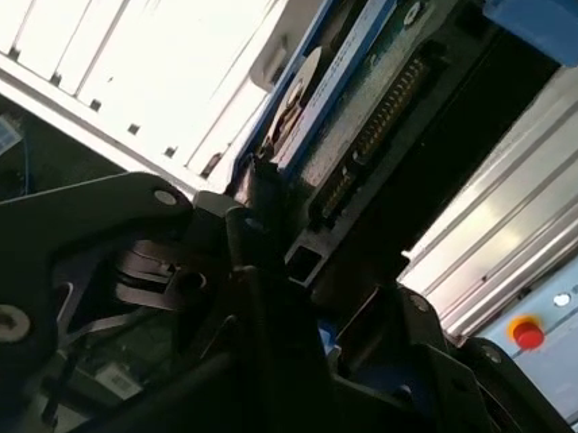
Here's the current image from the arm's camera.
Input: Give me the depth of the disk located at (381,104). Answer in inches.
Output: 4.4 in.
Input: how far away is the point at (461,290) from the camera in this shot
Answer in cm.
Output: 61.0 cm.
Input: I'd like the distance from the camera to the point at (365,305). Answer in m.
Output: 0.127 m.
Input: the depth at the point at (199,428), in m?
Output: 0.069 m.
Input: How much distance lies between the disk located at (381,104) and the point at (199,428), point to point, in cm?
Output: 7.4 cm.
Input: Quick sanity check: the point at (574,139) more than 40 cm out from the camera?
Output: Yes.
